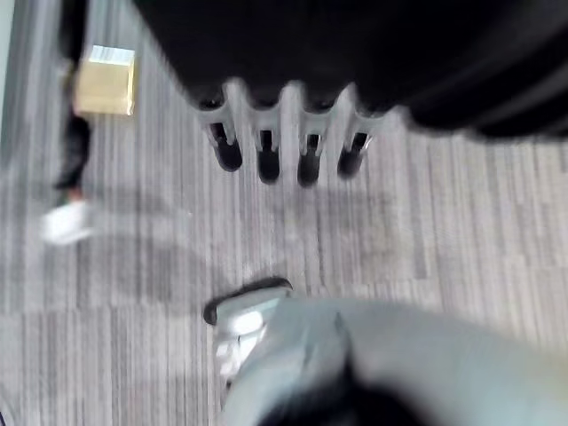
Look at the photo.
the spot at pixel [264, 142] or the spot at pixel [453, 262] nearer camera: spot at pixel [264, 142]
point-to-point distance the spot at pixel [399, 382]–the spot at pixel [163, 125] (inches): 23
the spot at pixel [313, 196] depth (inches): 24
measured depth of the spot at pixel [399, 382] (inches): 7
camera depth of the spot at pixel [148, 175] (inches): 22
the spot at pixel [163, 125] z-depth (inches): 22
